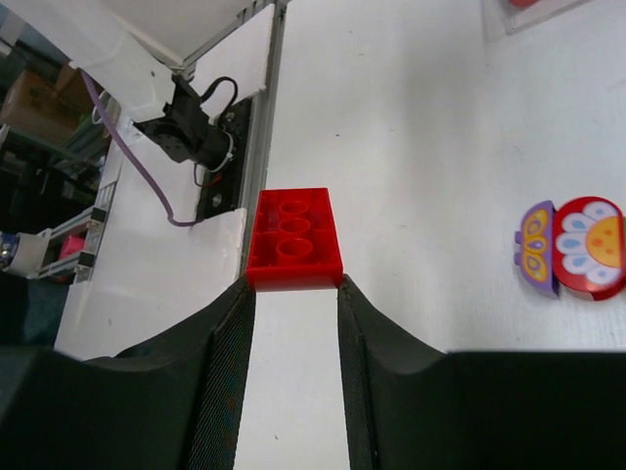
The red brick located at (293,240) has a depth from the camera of 14 centimeters.
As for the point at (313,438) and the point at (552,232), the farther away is the point at (313,438).
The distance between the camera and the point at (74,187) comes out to 229 centimeters.
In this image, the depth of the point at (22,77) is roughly 357 centimeters.
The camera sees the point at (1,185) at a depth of 187 centimeters.
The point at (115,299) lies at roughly 72 centimeters from the camera.
